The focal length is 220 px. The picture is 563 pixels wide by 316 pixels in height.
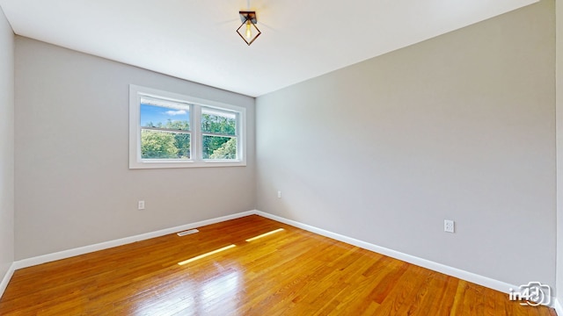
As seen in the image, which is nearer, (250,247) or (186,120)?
(250,247)

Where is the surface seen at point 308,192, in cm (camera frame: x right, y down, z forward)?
(42, 55, 350)

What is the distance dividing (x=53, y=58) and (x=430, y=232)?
4468 millimetres

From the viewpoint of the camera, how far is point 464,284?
2.00m

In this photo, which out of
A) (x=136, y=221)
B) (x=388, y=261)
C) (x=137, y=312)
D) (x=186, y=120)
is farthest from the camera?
(x=186, y=120)

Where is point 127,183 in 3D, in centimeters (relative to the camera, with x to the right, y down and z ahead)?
(-205, 34, 293)

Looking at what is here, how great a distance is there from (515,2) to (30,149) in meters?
4.66

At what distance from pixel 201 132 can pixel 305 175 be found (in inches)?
74.1

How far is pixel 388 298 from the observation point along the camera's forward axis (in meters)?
1.83

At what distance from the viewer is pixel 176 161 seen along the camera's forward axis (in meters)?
3.39

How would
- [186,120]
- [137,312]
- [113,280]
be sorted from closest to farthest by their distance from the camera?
[137,312], [113,280], [186,120]

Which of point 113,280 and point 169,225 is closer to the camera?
point 113,280

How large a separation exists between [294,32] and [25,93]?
9.30 ft

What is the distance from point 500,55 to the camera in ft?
6.25

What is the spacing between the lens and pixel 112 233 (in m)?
2.80

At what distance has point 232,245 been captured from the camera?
9.50ft

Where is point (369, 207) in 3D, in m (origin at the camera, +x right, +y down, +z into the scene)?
(1.11, 0.62, 2.77)

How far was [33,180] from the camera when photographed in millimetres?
2336

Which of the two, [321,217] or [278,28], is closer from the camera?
[278,28]

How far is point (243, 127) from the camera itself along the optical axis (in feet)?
14.1

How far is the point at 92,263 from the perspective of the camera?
7.79 feet

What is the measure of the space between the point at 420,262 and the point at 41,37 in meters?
4.60

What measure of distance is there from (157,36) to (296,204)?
9.50 ft
